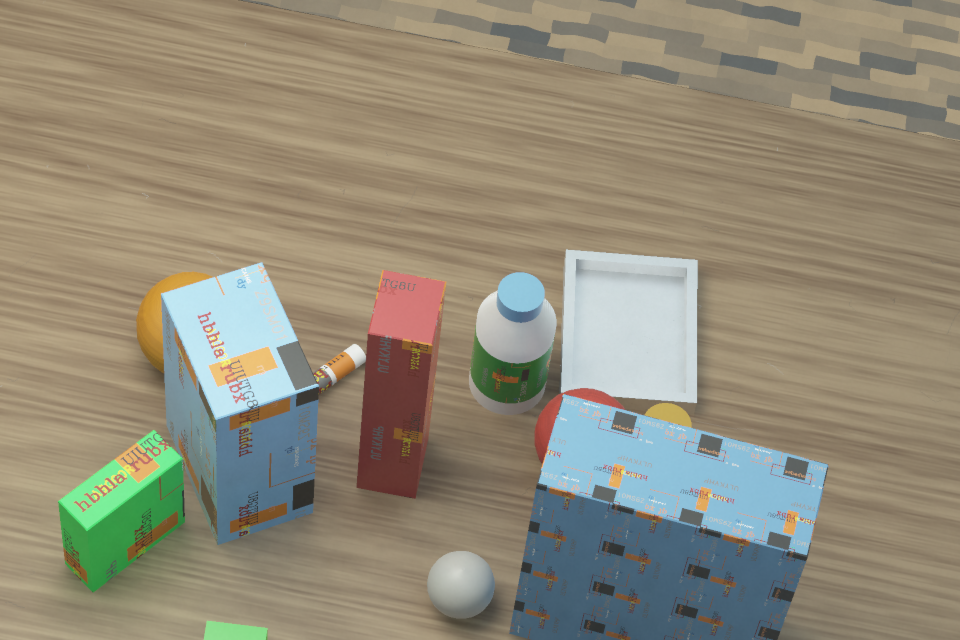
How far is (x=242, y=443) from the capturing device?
5.561 feet

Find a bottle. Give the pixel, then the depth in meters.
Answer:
[512,346], 1.793 meters

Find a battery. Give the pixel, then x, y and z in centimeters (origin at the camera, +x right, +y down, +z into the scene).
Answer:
(339, 367), at (-9.3, 3.1, 185.5)

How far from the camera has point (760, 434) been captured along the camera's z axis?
6.124 ft

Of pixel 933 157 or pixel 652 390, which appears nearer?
pixel 652 390

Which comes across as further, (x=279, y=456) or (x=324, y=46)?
(x=324, y=46)

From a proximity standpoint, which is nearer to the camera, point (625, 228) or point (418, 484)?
point (418, 484)

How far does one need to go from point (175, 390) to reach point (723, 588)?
37.1 centimetres

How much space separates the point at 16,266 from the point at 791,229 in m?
0.537

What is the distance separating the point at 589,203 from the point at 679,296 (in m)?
0.098

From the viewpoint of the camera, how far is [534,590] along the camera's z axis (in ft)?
5.631

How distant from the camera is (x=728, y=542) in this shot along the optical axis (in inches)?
63.26

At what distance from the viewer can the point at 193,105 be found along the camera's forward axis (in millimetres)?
1978

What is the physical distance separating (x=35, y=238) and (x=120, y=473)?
0.255 meters

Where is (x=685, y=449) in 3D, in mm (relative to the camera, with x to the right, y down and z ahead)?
(120, 75, 1629)

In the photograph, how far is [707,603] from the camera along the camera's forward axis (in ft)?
5.487

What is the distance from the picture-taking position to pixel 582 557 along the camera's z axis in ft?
5.467

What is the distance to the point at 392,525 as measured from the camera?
180.9 cm

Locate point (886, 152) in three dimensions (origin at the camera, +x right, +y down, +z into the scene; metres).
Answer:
(0.291, -0.120, 2.001)
